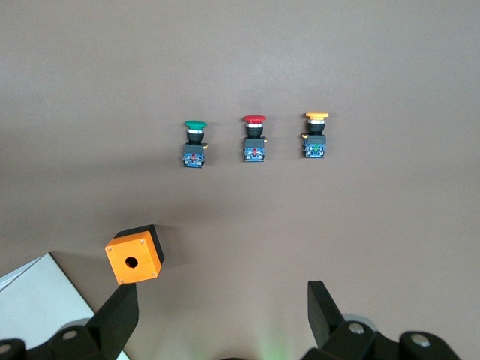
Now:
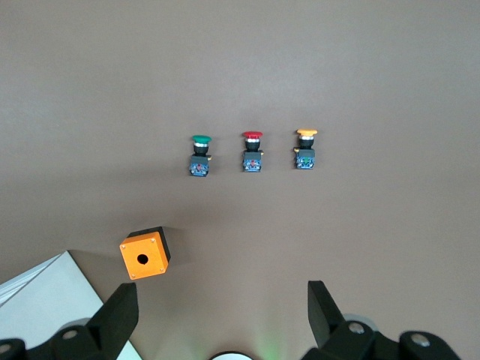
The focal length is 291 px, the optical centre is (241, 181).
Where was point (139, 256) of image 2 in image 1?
[127, 259]
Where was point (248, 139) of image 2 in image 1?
[249, 125]
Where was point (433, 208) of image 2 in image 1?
[459, 200]
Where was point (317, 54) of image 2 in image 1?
[329, 23]
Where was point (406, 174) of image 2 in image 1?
[429, 162]
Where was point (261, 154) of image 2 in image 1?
[264, 142]
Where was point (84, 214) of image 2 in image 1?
[65, 211]
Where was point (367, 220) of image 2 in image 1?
[383, 215]
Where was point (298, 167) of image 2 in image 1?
[307, 156]
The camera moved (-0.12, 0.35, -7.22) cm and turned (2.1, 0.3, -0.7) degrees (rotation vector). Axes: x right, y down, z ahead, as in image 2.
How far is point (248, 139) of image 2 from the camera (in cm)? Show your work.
Match in image 1: (249, 125)
Lens distortion: small
Without the rotation = (249, 125) rotated by (-2.1, -0.3, 0.7) degrees = (248, 136)
Shift in y = 136 - 139 = -3 px, too small to triangulate
Depth by eye: about 56.2 cm
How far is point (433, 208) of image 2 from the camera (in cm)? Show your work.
Match in image 1: (459, 200)
Lens distortion: small
Without the rotation = (459, 200) rotated by (-2.1, -0.3, 0.7) degrees = (457, 213)
Shift in x = 457 - 433 = 24 px
Pixels from centre = 457 - 241 = 216 px
Depth = (focal length * move right - pixels from centre * move ahead) / shift = (291 * (-0.12) - 216 * (-7.22)) / 24 = (-34.92 - (-1559.52)) / 24 = 1524.6 / 24 = 63.5 cm
